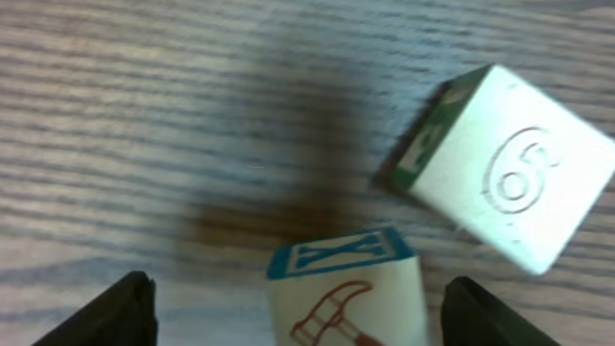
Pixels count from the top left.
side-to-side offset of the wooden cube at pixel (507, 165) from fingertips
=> 3.7cm to the right
